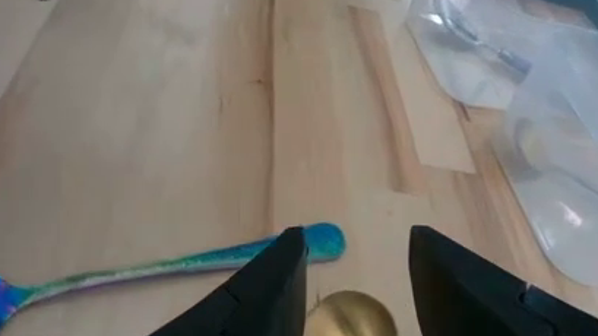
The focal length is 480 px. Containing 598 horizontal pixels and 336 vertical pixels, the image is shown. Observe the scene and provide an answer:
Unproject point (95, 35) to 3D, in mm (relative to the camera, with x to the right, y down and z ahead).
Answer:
(-123, -80, 292)

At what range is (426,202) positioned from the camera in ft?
0.903

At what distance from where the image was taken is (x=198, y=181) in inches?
9.54

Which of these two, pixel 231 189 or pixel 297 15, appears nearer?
pixel 231 189

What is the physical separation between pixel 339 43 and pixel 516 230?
0.608 feet

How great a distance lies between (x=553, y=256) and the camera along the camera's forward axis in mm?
273

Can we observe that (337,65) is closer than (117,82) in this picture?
No

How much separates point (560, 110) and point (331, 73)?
0.493 ft

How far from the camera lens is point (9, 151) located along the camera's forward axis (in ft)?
0.738

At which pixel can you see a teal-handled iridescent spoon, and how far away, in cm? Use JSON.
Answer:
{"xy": [135, 275], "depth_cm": 19.9}

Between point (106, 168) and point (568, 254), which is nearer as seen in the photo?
point (106, 168)

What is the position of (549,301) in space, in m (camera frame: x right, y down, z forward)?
(0.037, 0.020, 0.069)

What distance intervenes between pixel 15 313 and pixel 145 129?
109mm

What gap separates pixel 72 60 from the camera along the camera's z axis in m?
0.274

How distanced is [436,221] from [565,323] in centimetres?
21.0

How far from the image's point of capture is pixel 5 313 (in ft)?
0.573

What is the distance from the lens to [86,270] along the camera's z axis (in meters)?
0.198

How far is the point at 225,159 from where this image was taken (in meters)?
0.256
